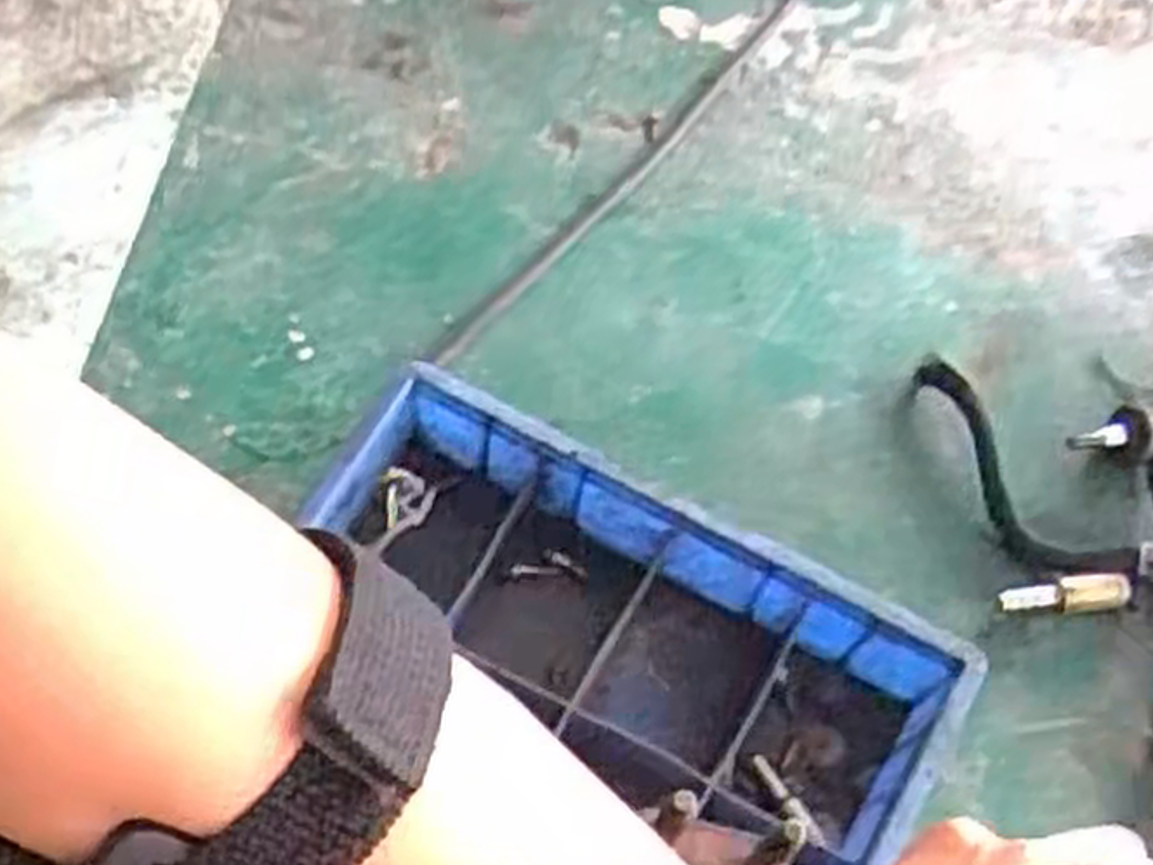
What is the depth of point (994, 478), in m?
0.999
